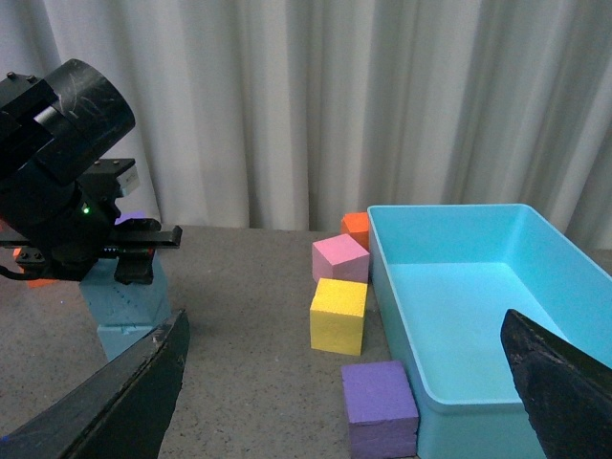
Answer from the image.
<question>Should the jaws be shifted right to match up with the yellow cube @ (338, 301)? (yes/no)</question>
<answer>Yes</answer>
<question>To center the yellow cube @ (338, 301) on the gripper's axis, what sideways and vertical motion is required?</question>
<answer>2.7 cm right / 21.0 cm down</answer>
